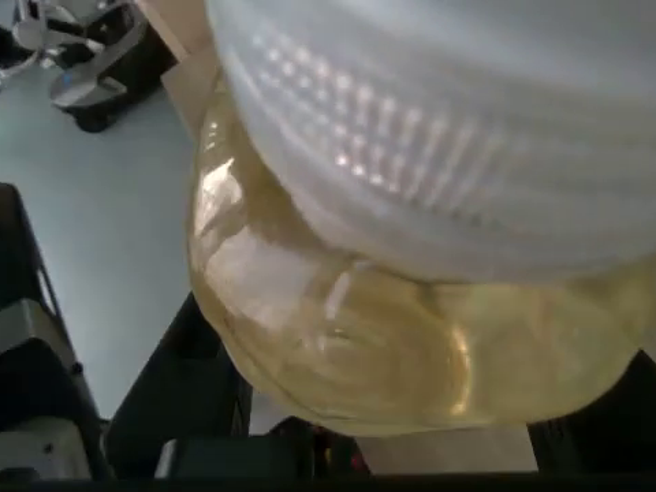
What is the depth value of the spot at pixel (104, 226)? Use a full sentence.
From where the picture was taken, the spot at pixel (104, 226) is about 190.4 centimeters away.
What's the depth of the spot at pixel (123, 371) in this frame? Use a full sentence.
The z-distance from the camera to the spot at pixel (123, 371) is 151.7 centimeters.
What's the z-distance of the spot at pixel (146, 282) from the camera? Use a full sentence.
The spot at pixel (146, 282) is at a depth of 168.2 centimeters.
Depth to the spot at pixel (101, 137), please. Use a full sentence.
The range from the camera to the spot at pixel (101, 137) is 221.3 centimeters.
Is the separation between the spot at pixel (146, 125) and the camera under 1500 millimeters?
No.
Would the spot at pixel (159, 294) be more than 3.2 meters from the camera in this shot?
No.
